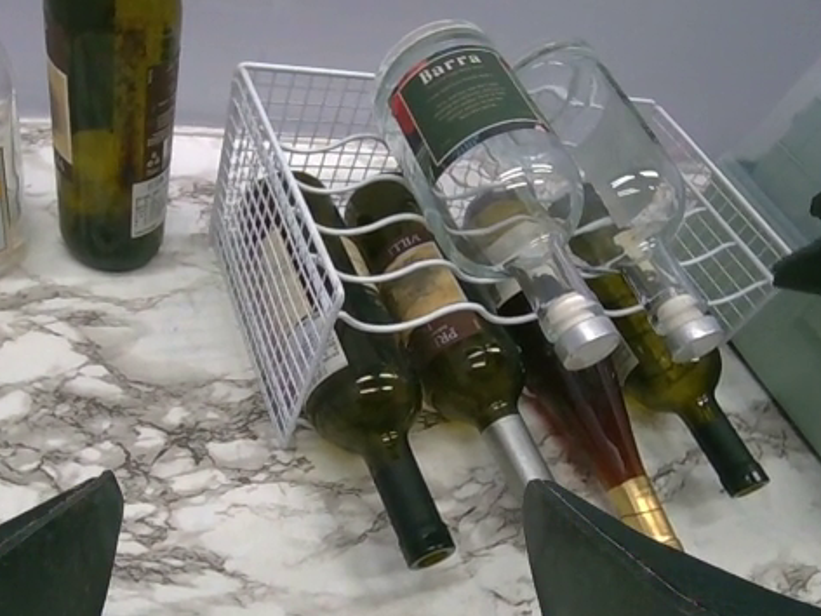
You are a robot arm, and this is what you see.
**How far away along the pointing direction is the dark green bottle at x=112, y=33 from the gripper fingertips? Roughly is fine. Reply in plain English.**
Close to 31 cm.

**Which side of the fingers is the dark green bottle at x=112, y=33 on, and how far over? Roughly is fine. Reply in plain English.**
Estimate: 12 cm left.

